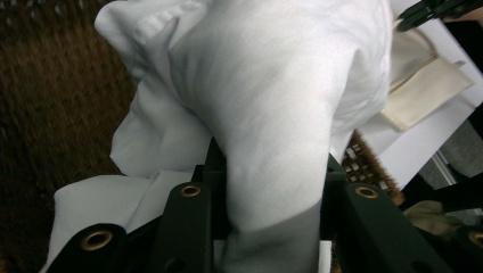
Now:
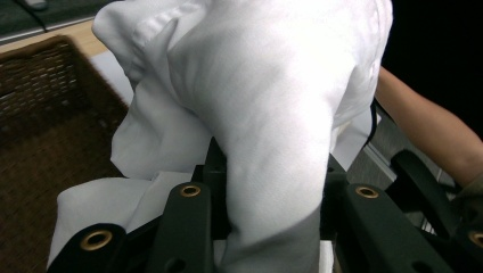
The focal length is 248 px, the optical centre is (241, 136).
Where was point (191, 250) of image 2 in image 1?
on the gripper
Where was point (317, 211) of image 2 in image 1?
moved
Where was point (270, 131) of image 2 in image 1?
moved
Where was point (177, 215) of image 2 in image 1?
on the gripper
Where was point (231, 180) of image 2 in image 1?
moved
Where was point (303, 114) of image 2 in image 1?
moved
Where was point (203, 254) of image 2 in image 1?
on the gripper
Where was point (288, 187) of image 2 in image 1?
moved
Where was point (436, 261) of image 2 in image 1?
on the gripper
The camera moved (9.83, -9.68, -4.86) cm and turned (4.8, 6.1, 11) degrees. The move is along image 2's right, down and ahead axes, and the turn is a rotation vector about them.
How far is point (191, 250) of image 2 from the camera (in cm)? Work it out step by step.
Match in image 1: it moves with the camera, so can't triangulate
Estimated depth ≈ 5.3 cm
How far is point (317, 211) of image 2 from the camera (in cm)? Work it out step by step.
Match in image 1: it moved, so can't triangulate
Estimated depth ≈ 7.4 cm
